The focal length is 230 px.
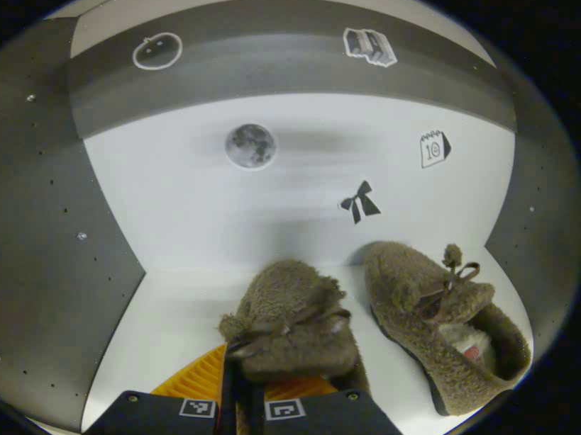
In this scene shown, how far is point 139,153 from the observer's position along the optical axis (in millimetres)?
166

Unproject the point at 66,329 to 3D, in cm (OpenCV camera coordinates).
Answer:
(-17.9, 10.6, 9.3)

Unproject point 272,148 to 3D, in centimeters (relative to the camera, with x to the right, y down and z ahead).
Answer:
(-1.3, -6.6, 18.1)

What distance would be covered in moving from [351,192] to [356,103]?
0.302 feet

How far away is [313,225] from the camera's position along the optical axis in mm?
225

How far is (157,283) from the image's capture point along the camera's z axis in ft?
0.71

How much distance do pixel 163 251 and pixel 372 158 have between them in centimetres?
24.8

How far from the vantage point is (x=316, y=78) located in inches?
5.97

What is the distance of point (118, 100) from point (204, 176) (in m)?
0.12

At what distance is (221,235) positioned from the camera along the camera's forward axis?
0.737 feet

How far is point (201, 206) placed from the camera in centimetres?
20.5

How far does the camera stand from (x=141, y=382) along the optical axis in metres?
0.10

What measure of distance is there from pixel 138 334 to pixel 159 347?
3.3 cm

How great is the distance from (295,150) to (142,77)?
0.15 meters

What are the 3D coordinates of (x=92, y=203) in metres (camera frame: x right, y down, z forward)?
(-0.190, -0.019, 0.159)

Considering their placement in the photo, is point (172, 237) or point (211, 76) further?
point (172, 237)

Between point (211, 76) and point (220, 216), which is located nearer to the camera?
point (211, 76)

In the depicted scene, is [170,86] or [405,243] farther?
[405,243]

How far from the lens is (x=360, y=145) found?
0.607ft

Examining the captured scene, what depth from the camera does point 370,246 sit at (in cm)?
24.5

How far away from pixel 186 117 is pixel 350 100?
0.451ft
